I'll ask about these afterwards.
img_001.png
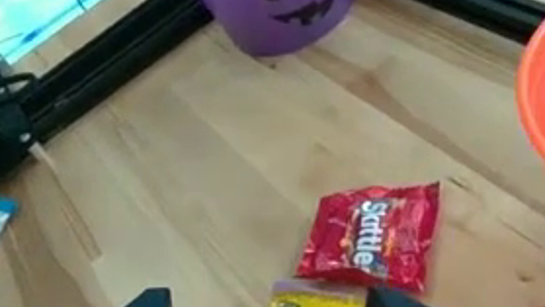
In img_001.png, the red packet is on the right.
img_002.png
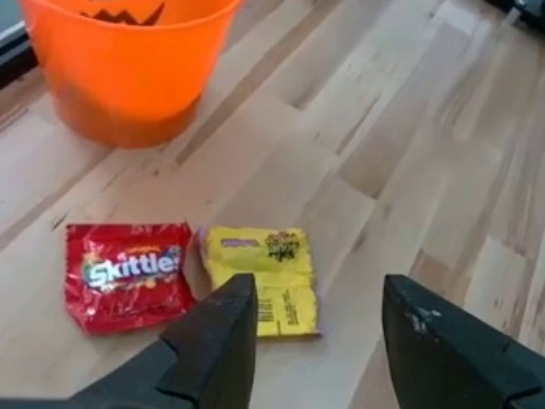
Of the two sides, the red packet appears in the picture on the left.
